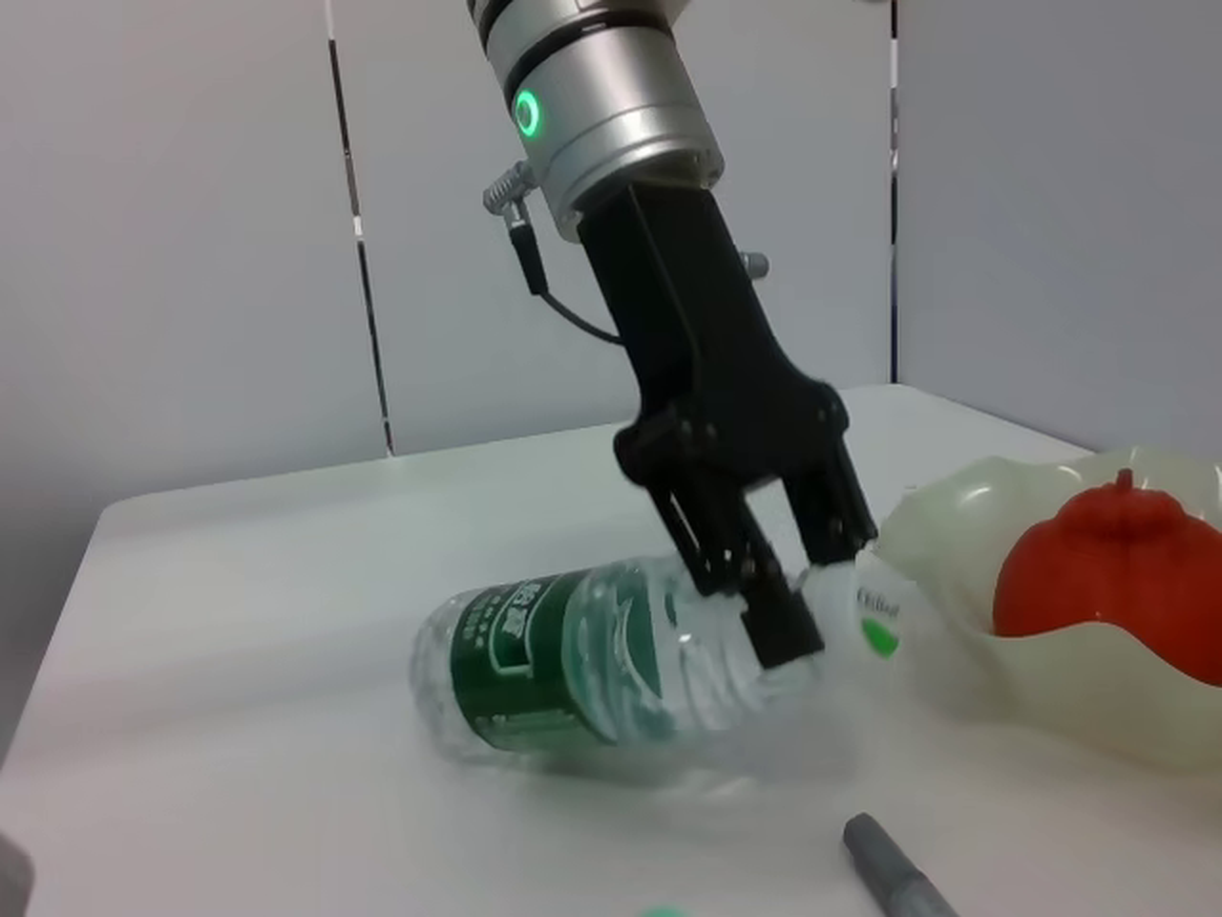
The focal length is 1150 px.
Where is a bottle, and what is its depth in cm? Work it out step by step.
Position in the image: (613, 654)
Edges: (597, 570), (629, 743)
Apparent span = √((629 - 597)² + (743 - 570)²) = 176 px
True span ≈ 5.4 cm
Depth = focal length × true span / apparent span = 1150 × 5.4 / 176 = 35.3 cm
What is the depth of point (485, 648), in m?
0.380
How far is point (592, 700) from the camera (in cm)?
35.1
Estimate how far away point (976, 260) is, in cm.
80.8
